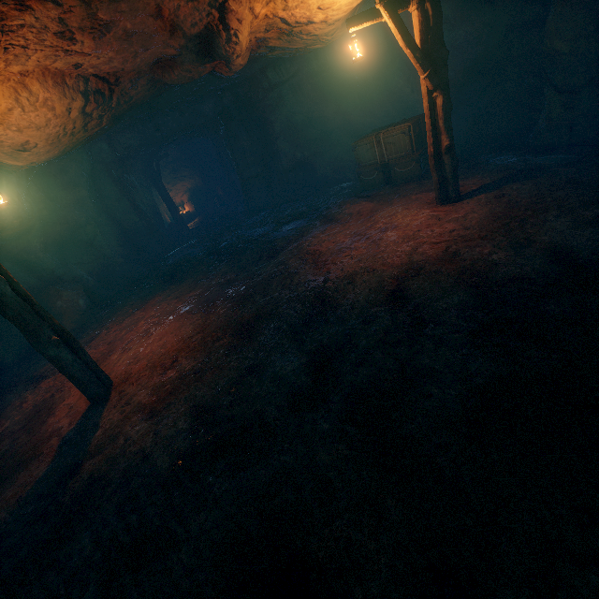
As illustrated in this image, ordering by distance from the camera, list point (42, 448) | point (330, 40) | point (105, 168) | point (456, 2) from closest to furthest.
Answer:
point (42, 448), point (330, 40), point (456, 2), point (105, 168)

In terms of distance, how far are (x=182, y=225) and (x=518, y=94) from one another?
56.1 feet

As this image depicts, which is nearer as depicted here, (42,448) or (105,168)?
(42,448)

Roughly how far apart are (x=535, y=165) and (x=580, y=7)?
3359mm

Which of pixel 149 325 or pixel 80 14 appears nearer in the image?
pixel 80 14

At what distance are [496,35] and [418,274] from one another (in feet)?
30.5

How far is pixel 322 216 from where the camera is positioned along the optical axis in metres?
10.5

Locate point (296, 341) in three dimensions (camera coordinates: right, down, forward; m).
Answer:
(-0.05, 0.69, 4.96)

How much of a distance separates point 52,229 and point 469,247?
43.3 ft

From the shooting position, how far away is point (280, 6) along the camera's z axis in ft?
19.4

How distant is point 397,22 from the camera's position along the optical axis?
18.6 feet

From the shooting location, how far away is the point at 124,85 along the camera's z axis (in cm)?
702

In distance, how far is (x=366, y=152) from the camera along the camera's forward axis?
34.3ft

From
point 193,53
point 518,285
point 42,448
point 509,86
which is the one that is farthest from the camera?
point 509,86

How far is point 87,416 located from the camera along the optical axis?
534 cm

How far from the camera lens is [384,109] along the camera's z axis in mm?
13242

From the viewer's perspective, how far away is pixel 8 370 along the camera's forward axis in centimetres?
876

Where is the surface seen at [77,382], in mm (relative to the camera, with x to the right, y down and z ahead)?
(-3934, 1466, 5301)

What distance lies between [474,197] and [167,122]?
1214cm

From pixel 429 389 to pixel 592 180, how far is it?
20.4 ft

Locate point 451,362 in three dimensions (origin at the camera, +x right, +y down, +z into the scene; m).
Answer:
(1.75, 0.73, 3.44)

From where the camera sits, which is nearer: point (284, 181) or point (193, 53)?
point (193, 53)

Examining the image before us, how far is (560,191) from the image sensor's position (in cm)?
604
